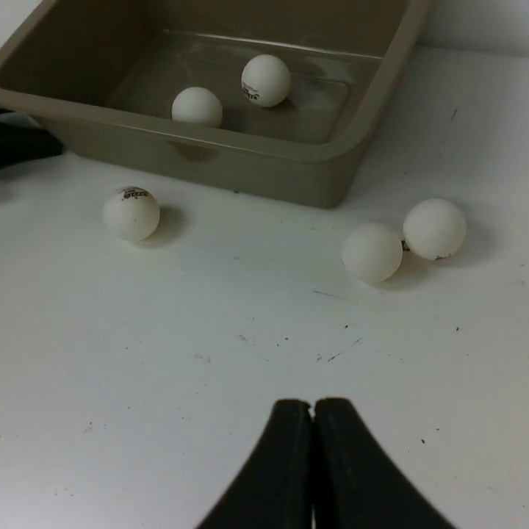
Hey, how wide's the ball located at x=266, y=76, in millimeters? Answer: I'd estimate 39 mm.
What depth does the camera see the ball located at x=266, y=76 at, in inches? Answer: Roughly 20.6 in from the viewpoint.
